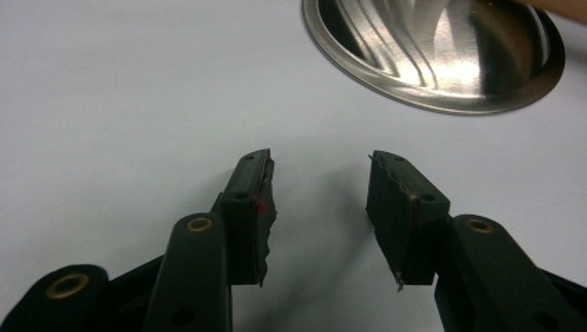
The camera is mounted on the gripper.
Between the surface at (348, 240) and the surface at (299, 123), the one closer to the camera is the surface at (348, 240).
Taking depth into account, the surface at (368, 78) and the surface at (299, 123) are 43 mm apart.
Ranking the surface at (368, 78) and the surface at (212, 183) by depth, the farther comes out as the surface at (368, 78).
The picture puts the surface at (532, 54) at a depth of 157 mm.
The direct distance between the surface at (532, 54) and the surface at (348, 240) works out to 145 mm.
The camera's distance to the surface at (309, 103) comes out to 137 mm.
The z-distance from the camera to the surface at (247, 137) is 125 mm.
